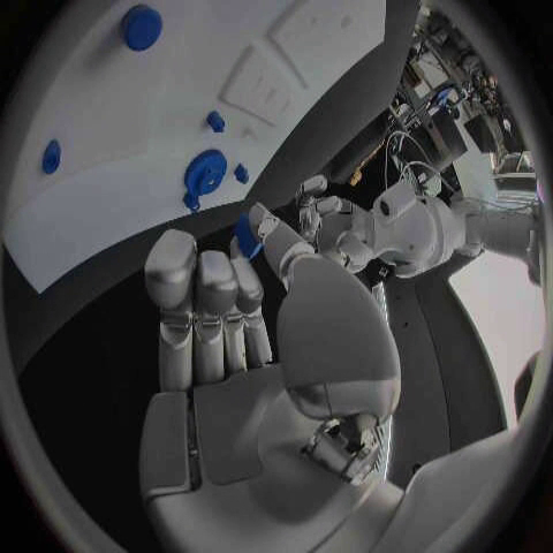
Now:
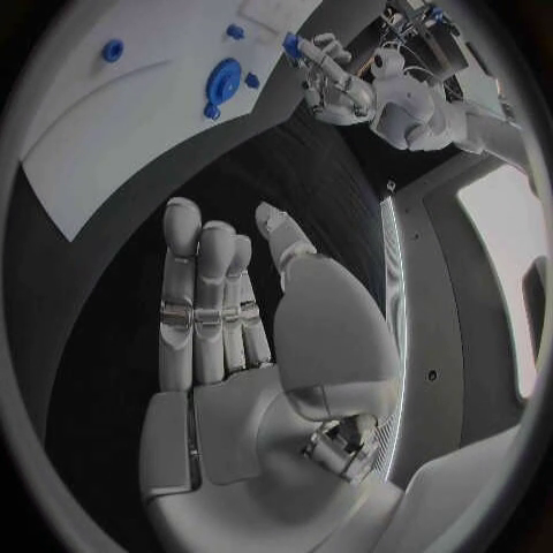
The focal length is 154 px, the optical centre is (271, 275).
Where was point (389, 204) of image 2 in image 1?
[381, 290]
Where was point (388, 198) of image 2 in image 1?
[380, 284]
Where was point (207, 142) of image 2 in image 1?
[190, 224]
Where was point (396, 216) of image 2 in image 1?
[387, 302]
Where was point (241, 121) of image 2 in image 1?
[230, 207]
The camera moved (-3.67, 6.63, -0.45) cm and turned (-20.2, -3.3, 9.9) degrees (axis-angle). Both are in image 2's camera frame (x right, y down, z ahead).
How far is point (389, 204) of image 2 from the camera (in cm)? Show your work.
Same point in image 1: (381, 290)
Lens distortion: too large to triangulate
Estimated depth ≈ 186.1 cm
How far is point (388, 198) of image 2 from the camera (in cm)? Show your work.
Same point in image 1: (380, 284)
Lens distortion: too large to triangulate
Estimated depth ≈ 192.0 cm
